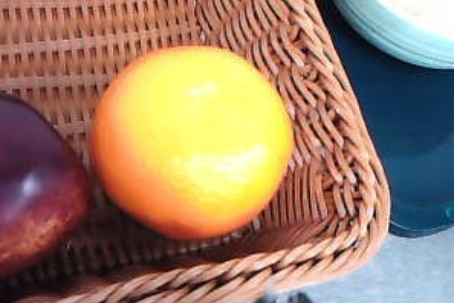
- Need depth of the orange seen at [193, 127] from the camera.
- It's roughly 24.8 centimetres from the lens.
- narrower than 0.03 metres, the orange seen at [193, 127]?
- No
